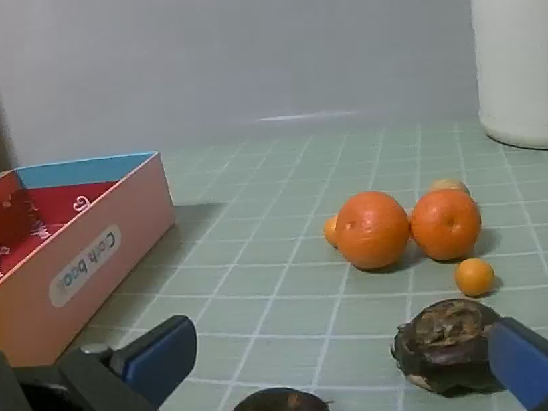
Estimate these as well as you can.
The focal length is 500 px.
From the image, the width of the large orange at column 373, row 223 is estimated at 0.041 m.
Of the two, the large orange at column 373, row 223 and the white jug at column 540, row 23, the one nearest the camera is the large orange.
